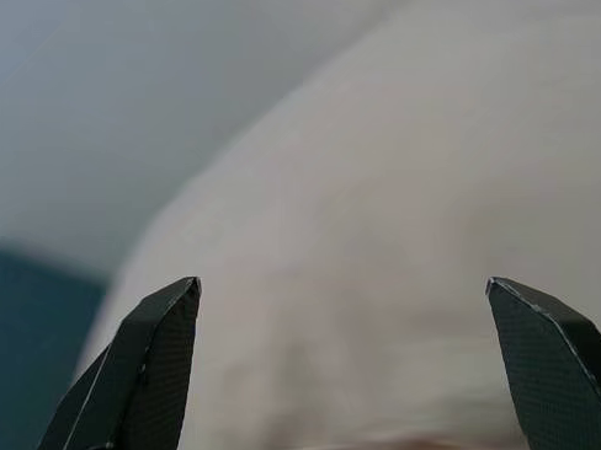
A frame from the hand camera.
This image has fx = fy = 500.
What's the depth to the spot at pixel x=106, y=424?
67 mm.

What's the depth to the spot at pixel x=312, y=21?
835 mm.

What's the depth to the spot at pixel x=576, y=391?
78 mm.

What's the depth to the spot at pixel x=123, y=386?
73 mm.

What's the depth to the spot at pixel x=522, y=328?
98 mm.

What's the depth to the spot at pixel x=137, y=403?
73 mm.

